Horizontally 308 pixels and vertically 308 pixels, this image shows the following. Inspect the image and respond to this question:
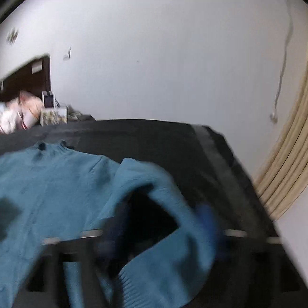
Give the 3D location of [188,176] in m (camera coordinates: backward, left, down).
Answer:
(-0.308, -0.073, 0.048)

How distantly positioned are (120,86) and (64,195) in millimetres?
913

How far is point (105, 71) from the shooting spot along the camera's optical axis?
0.90m

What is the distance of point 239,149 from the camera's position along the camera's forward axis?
3.361ft

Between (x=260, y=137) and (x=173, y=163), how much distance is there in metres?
0.99

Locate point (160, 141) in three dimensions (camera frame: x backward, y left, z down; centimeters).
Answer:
(-42.0, -1.7, -3.6)

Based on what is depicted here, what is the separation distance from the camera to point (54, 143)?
380 mm

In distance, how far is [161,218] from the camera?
212 millimetres

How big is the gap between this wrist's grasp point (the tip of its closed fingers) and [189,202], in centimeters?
14.3

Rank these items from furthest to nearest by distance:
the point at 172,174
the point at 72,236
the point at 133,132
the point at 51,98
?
the point at 51,98
the point at 133,132
the point at 172,174
the point at 72,236

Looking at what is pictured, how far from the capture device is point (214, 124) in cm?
96.2

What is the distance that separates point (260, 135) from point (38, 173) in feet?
4.25

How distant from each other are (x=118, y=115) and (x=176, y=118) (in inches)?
17.42

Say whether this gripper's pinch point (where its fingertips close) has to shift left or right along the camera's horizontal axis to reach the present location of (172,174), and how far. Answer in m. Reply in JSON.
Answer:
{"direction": "right", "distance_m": 0.032}

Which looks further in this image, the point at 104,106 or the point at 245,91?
the point at 104,106

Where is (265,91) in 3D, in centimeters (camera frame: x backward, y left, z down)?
(-72.7, -76.2, -45.9)

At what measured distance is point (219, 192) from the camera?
0.904ft

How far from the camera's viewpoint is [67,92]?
104.0 centimetres

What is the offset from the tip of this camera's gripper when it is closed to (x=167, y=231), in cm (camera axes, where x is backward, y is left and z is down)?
(-7.1, -1.0, 6.8)

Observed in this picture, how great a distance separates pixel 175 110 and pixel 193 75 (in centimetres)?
27.8

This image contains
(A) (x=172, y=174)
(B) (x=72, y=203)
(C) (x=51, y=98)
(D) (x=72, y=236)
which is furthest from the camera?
(C) (x=51, y=98)

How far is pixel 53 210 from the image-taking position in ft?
0.65

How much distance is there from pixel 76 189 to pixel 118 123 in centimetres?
31.8

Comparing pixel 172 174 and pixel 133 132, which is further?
pixel 133 132

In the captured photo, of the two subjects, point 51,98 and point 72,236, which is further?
point 51,98

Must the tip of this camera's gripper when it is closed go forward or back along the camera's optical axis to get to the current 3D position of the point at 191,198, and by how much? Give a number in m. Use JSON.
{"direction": "forward", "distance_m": 0.134}

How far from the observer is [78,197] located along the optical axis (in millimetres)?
228
